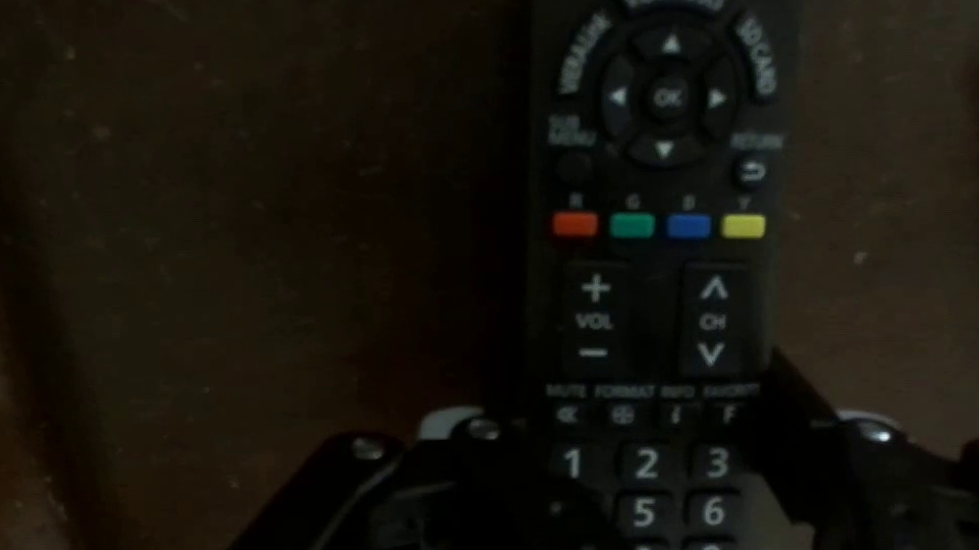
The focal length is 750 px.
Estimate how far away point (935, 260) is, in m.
0.18
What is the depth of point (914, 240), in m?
0.18
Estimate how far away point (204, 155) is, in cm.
16.2
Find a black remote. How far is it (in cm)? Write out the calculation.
Pixel: (665, 5)
Edges: (529, 236), (774, 244)
Size in pixels = sqrt((774 - 529)**2 + (244 - 236)**2) = 245 px
Physical size ~ 4.7 cm
Depth = focal length * physical size / size in pixels = 750 * 4.7 / 245 = 14.4 cm
